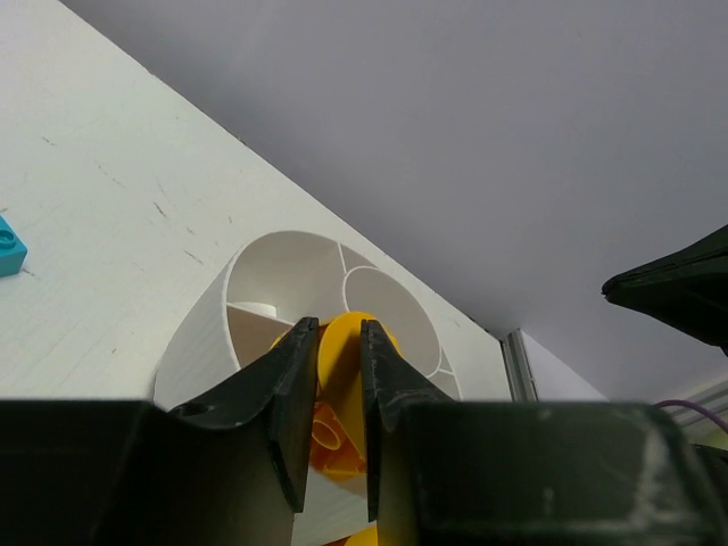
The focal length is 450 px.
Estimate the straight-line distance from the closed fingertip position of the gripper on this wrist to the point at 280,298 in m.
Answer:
0.138

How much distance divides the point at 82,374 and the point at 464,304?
1.627 ft

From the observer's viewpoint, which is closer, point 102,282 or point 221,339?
point 221,339

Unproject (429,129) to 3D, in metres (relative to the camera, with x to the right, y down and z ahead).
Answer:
(0.082, -0.164, 0.492)

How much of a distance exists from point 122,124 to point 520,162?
0.402m

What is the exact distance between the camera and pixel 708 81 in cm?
44.1

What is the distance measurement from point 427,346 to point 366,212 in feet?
0.994

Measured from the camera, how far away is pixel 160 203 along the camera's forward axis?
32.7cm

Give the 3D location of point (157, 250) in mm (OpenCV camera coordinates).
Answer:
(-132, -18, 298)

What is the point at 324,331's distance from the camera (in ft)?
0.480

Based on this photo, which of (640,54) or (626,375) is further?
(626,375)

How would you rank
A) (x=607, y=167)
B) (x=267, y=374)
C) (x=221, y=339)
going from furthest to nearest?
(x=607, y=167) > (x=221, y=339) > (x=267, y=374)

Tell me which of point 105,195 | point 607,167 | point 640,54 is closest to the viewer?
point 105,195

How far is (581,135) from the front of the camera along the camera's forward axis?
1.581 feet

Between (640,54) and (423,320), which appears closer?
(423,320)

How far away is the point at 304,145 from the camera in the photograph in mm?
513

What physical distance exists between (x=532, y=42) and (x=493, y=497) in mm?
504

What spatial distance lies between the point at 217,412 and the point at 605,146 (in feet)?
1.758

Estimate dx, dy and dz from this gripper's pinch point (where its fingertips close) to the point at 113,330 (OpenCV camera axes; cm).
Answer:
(-12.7, 1.2, 9.3)

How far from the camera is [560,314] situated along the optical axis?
2.043 ft

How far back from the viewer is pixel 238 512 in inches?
2.48

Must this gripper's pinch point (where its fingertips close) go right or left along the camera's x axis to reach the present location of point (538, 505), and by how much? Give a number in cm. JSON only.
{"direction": "right", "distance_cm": 1.7}

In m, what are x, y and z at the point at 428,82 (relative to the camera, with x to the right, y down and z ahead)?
(0.076, -0.204, 0.465)

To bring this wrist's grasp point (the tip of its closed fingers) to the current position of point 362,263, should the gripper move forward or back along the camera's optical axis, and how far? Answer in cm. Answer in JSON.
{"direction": "forward", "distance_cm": 11.5}

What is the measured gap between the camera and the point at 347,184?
0.534 m

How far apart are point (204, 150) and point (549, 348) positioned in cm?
54.5

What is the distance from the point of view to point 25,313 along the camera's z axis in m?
0.217
